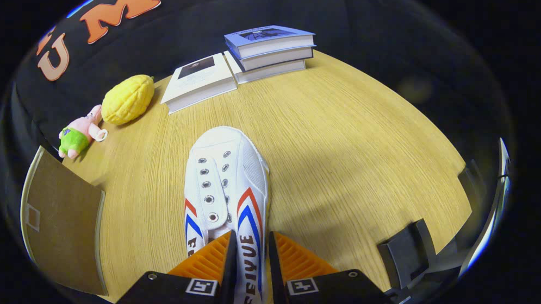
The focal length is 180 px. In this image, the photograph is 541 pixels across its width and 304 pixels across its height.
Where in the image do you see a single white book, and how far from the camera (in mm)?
(199,82), 331 mm

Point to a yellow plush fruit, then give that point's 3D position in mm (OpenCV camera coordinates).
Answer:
(128, 99), at (-328, -151, 305)

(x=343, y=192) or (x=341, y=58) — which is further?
(x=341, y=58)

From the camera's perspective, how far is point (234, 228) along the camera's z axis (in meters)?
0.140

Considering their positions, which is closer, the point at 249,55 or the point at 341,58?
the point at 249,55

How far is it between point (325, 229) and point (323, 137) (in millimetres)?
136

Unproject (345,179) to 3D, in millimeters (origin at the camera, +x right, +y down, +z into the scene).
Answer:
(87, 35, 191)

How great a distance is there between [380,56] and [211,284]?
2.983ft

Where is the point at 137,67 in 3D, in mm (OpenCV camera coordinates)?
(-532, -419, 500)

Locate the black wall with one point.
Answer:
(63, 90)

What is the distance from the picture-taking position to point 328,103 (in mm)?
280

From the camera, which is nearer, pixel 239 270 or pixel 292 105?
pixel 239 270

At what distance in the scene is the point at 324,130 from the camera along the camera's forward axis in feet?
0.797

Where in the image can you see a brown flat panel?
(63, 226)

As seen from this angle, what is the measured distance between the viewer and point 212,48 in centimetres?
57.3

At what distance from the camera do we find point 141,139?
0.301 meters

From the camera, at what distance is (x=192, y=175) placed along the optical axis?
0.174 m

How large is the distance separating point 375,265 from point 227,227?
158 mm

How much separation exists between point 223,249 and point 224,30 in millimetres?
768

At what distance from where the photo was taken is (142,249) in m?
0.154

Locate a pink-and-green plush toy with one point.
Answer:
(79,135)

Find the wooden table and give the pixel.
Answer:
(335,138)

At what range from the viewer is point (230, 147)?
188 mm
